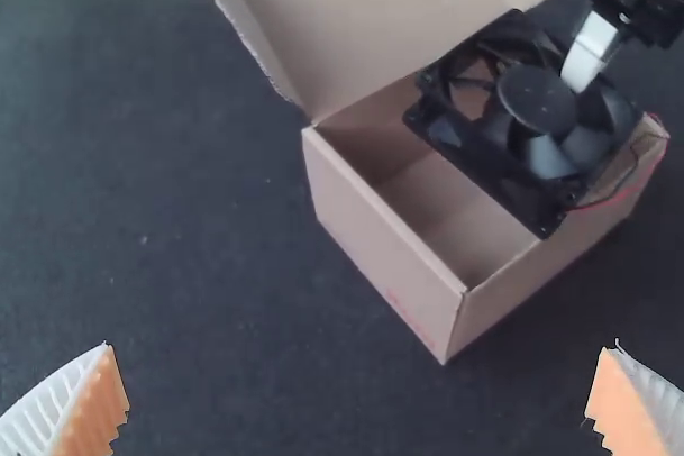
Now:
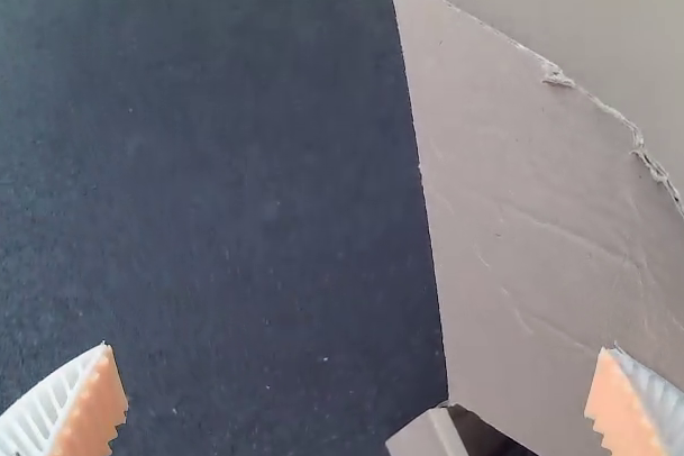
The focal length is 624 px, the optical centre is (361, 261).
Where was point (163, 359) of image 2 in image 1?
[166, 210]
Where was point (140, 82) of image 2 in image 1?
[122, 74]
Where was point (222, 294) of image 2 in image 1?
[197, 165]
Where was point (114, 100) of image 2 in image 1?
[106, 88]
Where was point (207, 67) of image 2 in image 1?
[163, 54]
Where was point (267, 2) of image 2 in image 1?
[193, 9]
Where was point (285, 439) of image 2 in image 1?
[251, 232]
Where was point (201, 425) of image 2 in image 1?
[196, 239]
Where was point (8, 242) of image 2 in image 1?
[52, 183]
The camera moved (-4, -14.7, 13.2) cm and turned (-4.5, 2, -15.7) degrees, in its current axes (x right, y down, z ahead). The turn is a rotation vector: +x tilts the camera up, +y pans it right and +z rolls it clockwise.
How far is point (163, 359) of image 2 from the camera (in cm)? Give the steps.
In image 1: (166, 210)
Lens distortion: too large to triangulate
Estimated depth ~ 26.5 cm
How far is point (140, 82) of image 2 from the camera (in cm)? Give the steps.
In image 1: (122, 74)
Lens distortion: too large to triangulate
Estimated depth ~ 32.5 cm
